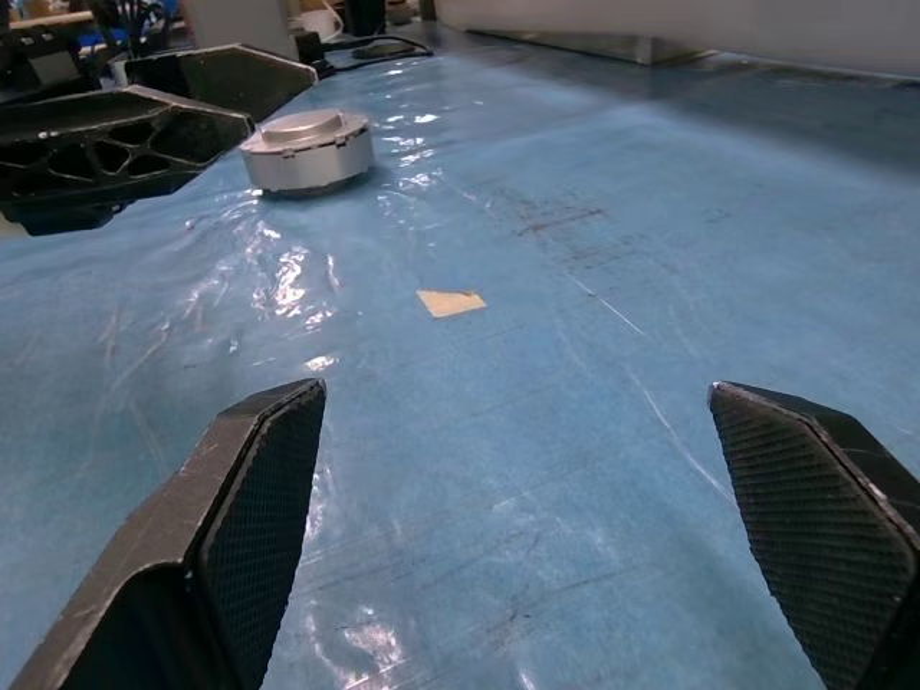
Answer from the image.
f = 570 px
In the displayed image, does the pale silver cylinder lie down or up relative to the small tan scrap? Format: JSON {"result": "up"}
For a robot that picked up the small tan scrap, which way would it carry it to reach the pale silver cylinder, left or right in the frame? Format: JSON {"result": "left"}
